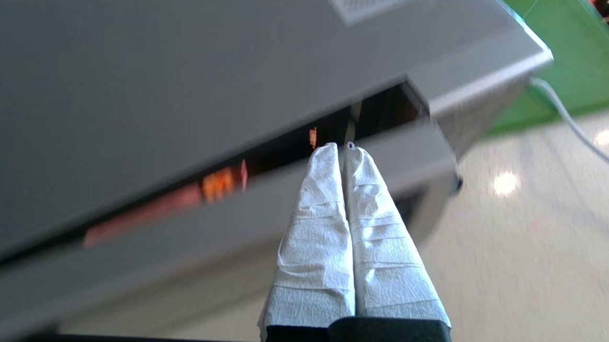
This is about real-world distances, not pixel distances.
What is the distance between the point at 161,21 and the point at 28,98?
101mm

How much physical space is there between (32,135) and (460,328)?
46.0cm

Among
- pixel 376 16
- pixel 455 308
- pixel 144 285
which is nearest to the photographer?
pixel 144 285

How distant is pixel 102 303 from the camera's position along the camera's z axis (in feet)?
0.568

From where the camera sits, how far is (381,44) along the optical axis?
21.4 cm

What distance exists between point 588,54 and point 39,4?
0.719 meters

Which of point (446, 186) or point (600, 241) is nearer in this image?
point (446, 186)

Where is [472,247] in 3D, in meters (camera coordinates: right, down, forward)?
(0.222, 0.101, 0.440)

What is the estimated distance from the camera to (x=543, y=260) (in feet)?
1.419

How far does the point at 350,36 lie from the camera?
219mm

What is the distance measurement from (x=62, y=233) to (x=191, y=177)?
7.4cm

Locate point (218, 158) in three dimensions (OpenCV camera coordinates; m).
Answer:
(-0.049, -0.007, 0.191)

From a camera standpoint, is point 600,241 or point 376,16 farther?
point 600,241

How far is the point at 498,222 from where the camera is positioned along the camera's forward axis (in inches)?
17.79

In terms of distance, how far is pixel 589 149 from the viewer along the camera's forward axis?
489mm

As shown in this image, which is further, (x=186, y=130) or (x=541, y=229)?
(x=541, y=229)

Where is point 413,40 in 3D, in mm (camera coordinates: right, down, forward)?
(69, -82, 212)

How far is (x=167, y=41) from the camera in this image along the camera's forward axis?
23.2 cm

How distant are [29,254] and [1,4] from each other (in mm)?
213

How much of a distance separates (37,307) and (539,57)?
1.024ft

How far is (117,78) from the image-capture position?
222mm

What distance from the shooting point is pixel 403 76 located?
20.2 centimetres

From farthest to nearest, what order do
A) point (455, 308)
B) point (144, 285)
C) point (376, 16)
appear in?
point (455, 308)
point (376, 16)
point (144, 285)
